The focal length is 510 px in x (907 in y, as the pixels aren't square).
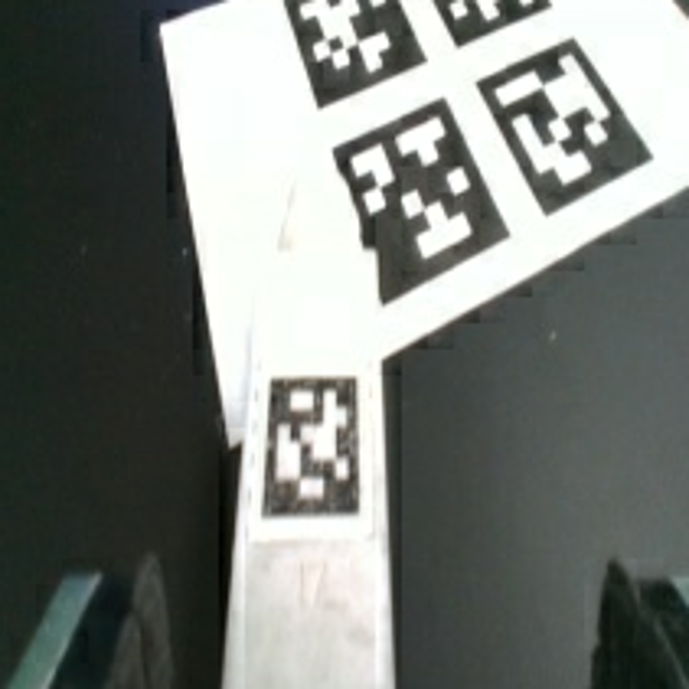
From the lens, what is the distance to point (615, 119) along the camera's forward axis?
19.5 cm

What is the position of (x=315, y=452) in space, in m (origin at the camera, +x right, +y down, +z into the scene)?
(-0.006, 0.013, 0.107)

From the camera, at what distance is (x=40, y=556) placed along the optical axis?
0.14 metres

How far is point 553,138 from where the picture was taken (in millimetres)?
192

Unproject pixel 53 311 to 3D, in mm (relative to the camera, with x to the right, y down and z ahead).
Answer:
(-92, -6, 166)

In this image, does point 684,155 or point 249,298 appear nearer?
point 249,298

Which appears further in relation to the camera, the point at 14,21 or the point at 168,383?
the point at 14,21

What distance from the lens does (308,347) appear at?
118 mm

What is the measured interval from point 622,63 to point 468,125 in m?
0.07

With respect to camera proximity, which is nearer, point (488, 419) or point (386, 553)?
point (386, 553)

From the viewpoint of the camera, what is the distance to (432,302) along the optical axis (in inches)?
6.44

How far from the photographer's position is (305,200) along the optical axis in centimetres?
18.0

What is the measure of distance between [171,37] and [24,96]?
59mm

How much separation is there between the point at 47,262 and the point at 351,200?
102 mm

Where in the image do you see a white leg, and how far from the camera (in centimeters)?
(311,491), 10.4 centimeters

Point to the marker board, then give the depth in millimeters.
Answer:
(279, 148), 194 millimeters

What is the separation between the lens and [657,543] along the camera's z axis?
132 mm

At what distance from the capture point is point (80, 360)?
158 millimetres

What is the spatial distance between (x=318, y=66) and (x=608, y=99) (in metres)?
0.12
